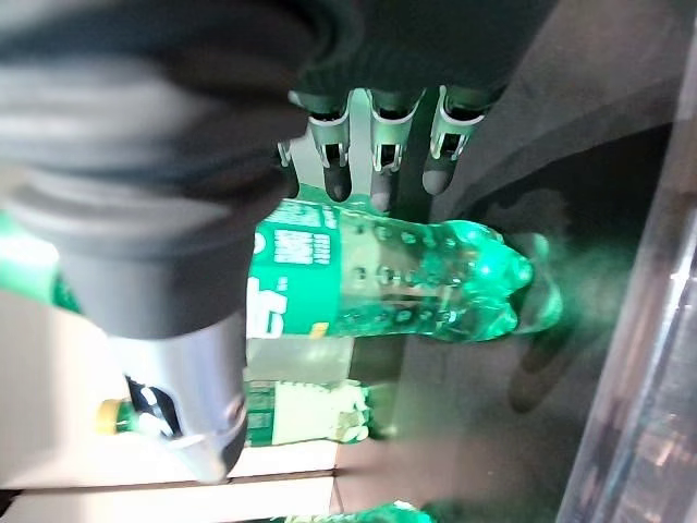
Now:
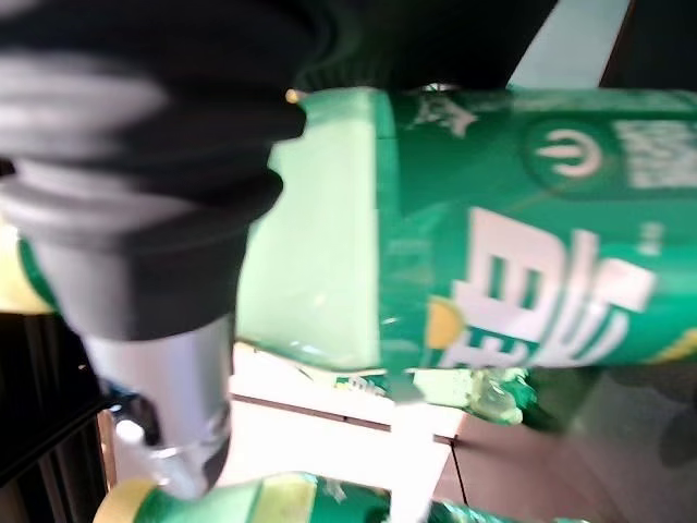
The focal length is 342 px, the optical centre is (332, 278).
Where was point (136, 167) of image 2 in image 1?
on the gripper
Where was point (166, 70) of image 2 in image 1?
on the gripper
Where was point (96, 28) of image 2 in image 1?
on the gripper
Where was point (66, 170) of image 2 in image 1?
on the gripper
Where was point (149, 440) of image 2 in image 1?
on the gripper
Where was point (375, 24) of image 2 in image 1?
on the gripper
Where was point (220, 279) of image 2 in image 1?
on the gripper
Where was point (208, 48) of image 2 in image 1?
on the gripper
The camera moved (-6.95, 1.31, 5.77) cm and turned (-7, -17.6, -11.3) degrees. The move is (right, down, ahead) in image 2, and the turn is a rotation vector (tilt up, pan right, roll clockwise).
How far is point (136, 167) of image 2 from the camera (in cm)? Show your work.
In image 1: it moves with the camera, so can't triangulate
Depth: about 5.0 cm
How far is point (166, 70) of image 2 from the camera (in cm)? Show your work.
In image 1: it moves with the camera, so can't triangulate
Depth: about 4.4 cm
